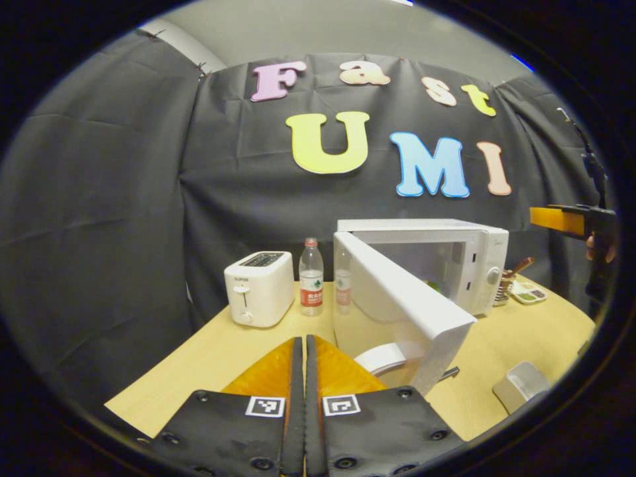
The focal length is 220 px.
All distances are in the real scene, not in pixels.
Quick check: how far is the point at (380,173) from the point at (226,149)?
about 26.0in
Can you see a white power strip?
no
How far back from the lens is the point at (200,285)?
about 34.1in
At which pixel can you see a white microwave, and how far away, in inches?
(460,258), 18.1in
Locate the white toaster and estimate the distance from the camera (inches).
(260,289), 18.5in
